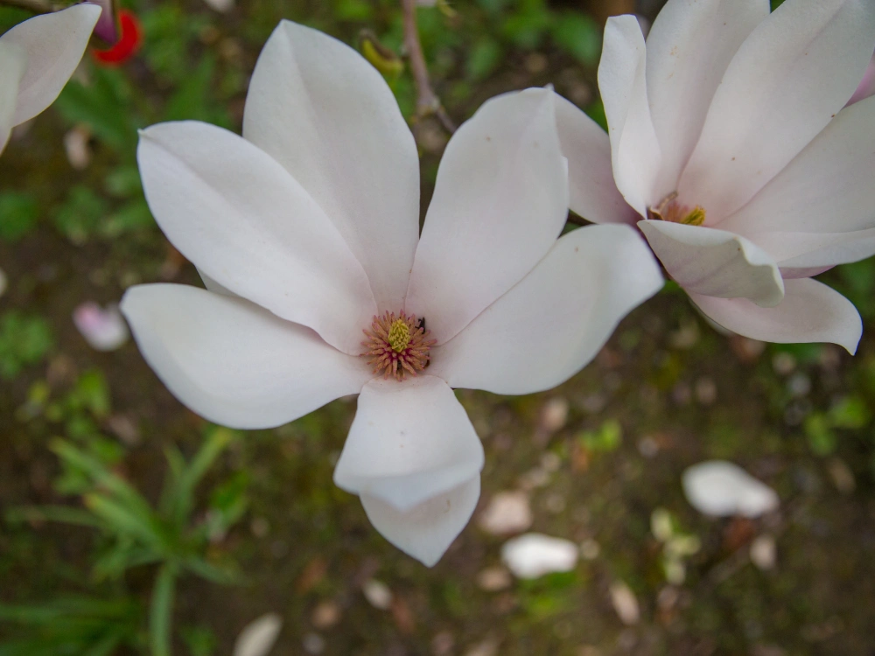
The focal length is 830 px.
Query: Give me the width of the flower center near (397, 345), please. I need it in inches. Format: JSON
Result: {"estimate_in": 0.8}
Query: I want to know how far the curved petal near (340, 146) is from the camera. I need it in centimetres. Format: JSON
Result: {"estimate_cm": 22.4}
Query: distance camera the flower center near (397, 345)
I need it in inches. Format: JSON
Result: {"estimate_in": 9.9}
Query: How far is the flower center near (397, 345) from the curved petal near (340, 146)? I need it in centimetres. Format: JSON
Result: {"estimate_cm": 6.2}
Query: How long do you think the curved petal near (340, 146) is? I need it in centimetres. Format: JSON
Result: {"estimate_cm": 7.9}
